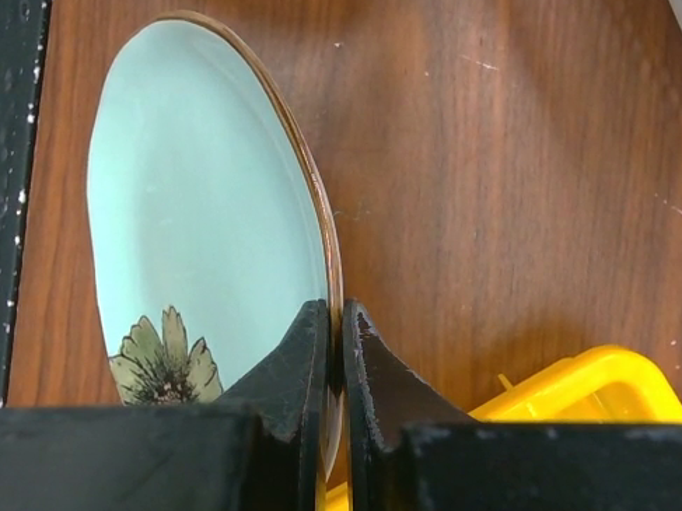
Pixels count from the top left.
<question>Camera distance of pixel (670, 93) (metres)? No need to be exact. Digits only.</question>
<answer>0.26</answer>
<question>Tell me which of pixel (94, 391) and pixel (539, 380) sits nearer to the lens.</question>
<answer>pixel (539, 380)</answer>
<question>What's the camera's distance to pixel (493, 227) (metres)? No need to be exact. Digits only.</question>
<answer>0.27</answer>
